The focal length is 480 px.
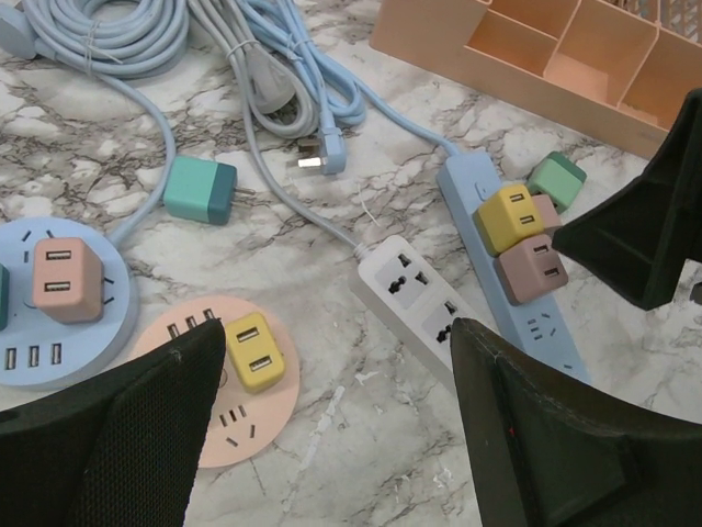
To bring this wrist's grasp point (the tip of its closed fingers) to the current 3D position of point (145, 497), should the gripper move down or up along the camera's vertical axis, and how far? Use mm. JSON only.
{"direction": "down", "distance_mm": 25}

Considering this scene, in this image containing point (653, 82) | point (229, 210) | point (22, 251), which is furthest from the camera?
point (653, 82)

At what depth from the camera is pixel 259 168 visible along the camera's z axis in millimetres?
382

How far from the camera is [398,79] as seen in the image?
17.80 inches

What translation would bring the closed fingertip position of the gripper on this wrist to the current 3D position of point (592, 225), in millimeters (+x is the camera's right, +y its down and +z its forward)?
(138, -41, 111)

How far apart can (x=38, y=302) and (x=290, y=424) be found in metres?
0.172

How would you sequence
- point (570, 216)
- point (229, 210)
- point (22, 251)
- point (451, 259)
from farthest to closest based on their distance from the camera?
1. point (570, 216)
2. point (451, 259)
3. point (229, 210)
4. point (22, 251)

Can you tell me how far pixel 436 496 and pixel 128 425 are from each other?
30.3 centimetres

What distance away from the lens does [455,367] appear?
14.3cm

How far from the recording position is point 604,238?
0.255m

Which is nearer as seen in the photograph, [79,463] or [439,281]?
[79,463]

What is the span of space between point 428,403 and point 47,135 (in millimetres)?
351

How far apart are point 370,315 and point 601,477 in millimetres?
311

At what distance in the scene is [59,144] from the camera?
36.0 cm

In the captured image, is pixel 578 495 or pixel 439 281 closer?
pixel 578 495

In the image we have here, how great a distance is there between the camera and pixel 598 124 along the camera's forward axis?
0.466 m

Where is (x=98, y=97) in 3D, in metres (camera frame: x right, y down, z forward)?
(-0.200, -0.132, 0.379)

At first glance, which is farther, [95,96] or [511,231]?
[95,96]

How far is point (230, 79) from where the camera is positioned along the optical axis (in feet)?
1.348

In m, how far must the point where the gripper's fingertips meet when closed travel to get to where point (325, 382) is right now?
0.208

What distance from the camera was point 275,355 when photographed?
27.1 centimetres

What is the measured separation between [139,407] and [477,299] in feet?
1.105

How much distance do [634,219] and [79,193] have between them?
14.31 inches

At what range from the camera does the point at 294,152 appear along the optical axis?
40.1cm

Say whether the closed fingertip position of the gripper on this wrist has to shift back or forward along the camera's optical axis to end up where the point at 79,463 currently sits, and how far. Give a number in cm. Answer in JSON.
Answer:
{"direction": "back", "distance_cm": 7.8}

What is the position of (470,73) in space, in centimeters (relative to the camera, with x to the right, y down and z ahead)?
(11.4, -18.2, 45.2)

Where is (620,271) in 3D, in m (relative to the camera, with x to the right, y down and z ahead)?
(0.142, 0.004, 0.246)
